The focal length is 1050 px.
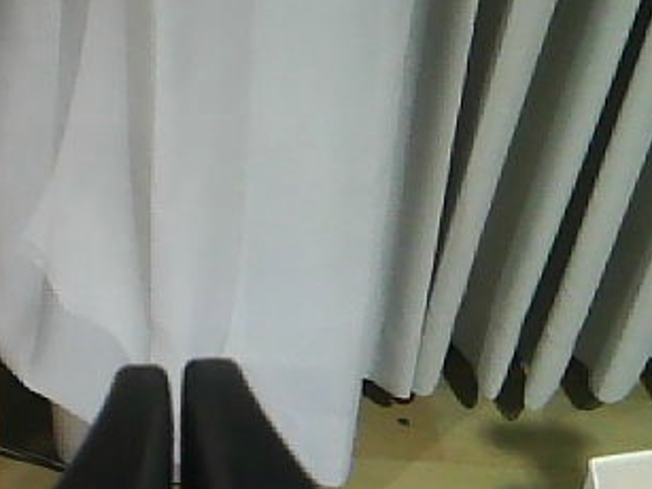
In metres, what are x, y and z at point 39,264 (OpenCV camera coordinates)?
(-0.285, 0.022, 1.028)

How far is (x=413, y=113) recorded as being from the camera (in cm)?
113.3

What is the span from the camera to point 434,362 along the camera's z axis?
4.465 feet

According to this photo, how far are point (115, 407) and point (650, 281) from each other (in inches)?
50.08

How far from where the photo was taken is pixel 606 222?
122.8cm

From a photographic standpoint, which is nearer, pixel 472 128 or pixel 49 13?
pixel 49 13

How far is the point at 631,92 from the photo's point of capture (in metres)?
1.128

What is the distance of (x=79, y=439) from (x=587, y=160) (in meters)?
0.646

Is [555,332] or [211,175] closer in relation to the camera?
[211,175]

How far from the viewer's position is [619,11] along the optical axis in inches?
42.60

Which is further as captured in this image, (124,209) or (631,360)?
(631,360)

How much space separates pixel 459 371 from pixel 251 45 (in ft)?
2.218

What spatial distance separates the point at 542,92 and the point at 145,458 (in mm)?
1135

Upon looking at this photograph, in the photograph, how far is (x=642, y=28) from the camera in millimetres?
1122

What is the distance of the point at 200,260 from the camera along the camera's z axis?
103.1cm

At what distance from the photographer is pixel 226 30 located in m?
0.932

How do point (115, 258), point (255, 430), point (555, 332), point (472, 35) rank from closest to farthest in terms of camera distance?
1. point (255, 430)
2. point (115, 258)
3. point (472, 35)
4. point (555, 332)

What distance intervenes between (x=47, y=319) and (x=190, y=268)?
0.156m

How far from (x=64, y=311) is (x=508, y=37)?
52.3 cm

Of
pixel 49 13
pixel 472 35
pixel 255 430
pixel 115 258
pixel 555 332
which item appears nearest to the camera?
pixel 255 430

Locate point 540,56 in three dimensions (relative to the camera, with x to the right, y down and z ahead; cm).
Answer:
(22.9, -20.4, 117.2)

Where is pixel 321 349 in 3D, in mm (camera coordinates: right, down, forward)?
(-5, 110, 1122)

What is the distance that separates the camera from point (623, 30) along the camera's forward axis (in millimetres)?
1093
